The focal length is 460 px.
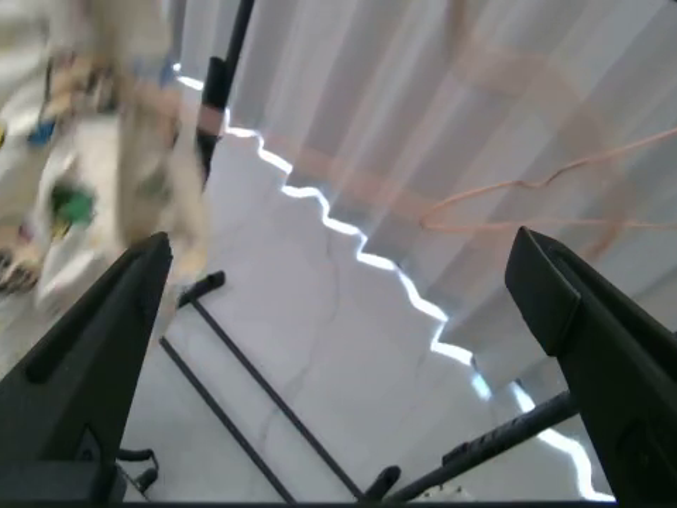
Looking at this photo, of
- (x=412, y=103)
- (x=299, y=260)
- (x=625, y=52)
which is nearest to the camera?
(x=625, y=52)

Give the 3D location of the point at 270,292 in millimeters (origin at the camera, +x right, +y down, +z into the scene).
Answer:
(-207, 114, 1352)

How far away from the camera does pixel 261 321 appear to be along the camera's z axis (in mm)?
1293

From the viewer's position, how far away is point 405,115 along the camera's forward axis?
1.157 meters

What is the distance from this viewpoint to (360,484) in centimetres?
112.4

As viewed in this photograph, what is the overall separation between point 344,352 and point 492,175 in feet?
2.042

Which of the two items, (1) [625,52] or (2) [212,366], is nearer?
(1) [625,52]

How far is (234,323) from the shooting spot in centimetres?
126.0

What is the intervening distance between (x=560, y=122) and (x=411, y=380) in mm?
772

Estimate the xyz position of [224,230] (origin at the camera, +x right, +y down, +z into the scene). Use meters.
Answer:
(-0.363, -0.076, 1.424)

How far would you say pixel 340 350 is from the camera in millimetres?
1313

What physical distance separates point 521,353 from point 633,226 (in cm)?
42.0

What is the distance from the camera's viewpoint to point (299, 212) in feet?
5.090

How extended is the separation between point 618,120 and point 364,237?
0.709 metres

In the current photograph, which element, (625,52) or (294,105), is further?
(294,105)

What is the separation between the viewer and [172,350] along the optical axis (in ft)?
3.784

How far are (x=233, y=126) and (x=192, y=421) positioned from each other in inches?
40.08

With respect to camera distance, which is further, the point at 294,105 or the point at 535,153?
the point at 294,105

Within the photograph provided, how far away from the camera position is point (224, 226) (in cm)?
143.3

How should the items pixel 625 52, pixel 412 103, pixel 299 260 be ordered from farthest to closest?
pixel 299 260 > pixel 412 103 > pixel 625 52

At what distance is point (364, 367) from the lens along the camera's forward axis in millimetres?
1303

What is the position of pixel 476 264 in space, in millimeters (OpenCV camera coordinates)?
(348, 25, 1188)

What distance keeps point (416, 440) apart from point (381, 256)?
1.729 feet
